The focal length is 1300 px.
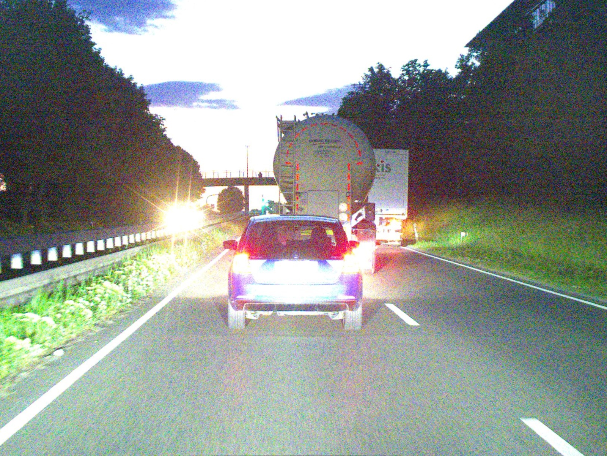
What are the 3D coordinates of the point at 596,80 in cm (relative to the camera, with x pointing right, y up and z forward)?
(1148, 572, 5101)

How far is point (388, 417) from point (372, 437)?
959 mm

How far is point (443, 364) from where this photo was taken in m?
13.0

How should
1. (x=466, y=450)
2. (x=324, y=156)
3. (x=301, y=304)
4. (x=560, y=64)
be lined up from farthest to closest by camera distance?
(x=560, y=64) > (x=324, y=156) > (x=301, y=304) > (x=466, y=450)

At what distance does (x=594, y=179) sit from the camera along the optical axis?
6394 cm

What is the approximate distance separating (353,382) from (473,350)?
10.4 feet

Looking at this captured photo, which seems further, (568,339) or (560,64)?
(560,64)

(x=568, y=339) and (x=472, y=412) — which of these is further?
(x=568, y=339)

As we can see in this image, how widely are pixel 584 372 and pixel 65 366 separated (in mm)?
4952

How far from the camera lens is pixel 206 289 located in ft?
80.1

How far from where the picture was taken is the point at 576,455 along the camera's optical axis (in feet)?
27.0

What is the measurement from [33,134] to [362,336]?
6398 centimetres

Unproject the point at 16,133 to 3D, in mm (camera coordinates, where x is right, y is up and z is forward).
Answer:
(-17054, 5536, 76923)

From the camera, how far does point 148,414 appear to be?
956 cm

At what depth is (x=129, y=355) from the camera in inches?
524

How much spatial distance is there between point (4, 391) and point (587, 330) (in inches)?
349

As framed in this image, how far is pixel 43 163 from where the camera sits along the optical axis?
79.4m

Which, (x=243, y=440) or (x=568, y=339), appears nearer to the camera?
(x=243, y=440)

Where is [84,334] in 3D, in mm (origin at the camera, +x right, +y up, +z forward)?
(-2516, -1213, 14911)

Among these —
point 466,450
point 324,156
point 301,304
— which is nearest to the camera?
point 466,450

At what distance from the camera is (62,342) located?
13516 mm

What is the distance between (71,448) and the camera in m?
8.23

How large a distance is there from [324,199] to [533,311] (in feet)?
35.1
